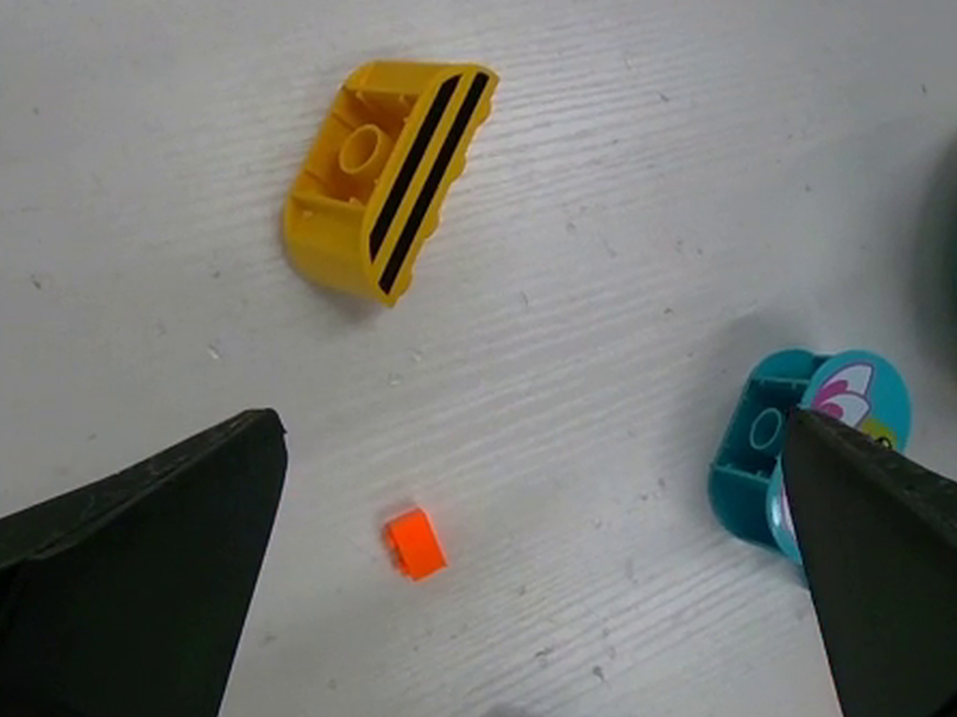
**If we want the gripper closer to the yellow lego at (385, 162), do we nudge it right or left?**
Left

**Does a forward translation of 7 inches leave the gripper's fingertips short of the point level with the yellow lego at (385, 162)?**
No

